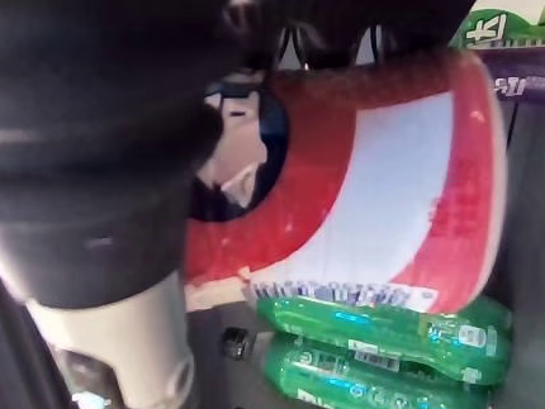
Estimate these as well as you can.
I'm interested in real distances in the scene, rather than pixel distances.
Input: The point at (410, 76) and the point at (403, 91): distance? Tell me briefly.
Output: ~4 millimetres
Input: The point at (465, 231) and the point at (427, 247): distance? Tell me briefly.
Output: ~9 millimetres
Input: The point at (328, 122) and the point at (99, 5): distance? Tell me briefly.
Output: ~53 millimetres
Input: How do the point at (465, 231) and the point at (60, 141) compare, which is closer to the camera? Answer in a sentence.
Output: That would be the point at (60, 141).
Input: The point at (328, 122) — depth? Tell me briefly.
Output: Approximately 86 millimetres.
Input: From this vantage point, how far off is the point at (410, 76)? Tell me briefly.
Output: 88 millimetres.
